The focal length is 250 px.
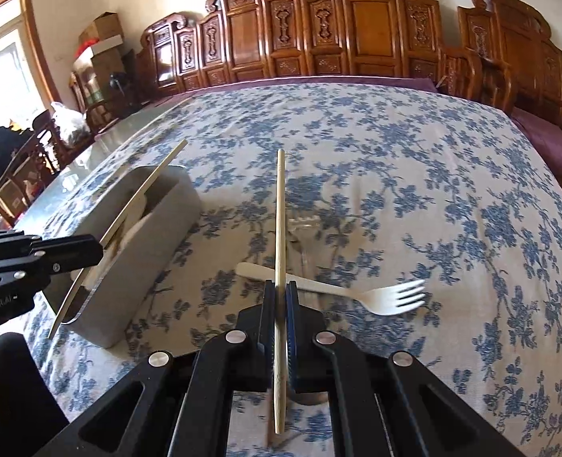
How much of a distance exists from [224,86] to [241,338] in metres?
1.488

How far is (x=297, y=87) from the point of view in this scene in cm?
57.1

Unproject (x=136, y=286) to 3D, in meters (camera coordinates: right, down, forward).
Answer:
(-0.134, 0.054, 0.196)

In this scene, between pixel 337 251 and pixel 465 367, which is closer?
pixel 465 367

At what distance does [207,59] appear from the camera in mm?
1250

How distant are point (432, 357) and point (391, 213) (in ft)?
0.466

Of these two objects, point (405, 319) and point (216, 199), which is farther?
point (216, 199)

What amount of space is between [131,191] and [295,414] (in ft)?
1.052

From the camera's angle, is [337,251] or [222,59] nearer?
[337,251]

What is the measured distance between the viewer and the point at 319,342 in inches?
3.01

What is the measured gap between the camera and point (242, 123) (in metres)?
0.445

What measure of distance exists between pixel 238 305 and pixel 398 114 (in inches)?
16.46

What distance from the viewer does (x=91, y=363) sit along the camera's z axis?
15.9cm

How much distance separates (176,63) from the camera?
133.9cm

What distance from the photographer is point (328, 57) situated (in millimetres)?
1013

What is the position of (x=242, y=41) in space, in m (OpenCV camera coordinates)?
(-0.225, -1.083, 1.114)

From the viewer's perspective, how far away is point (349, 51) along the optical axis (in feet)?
3.117

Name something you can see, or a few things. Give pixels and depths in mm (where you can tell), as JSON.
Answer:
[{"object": "purple cushioned bench", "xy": [561, 151]}, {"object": "white plastic fork", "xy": [385, 299], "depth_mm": 166}]
